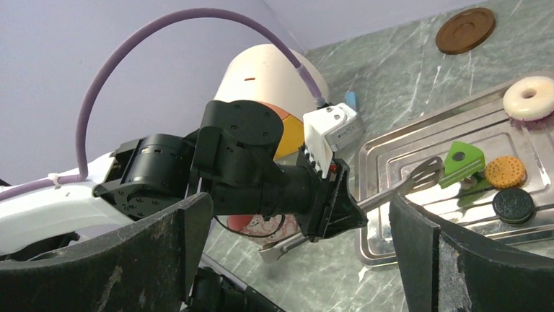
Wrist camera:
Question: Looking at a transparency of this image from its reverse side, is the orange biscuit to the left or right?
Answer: Left

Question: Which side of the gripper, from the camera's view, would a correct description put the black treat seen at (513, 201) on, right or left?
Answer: Right

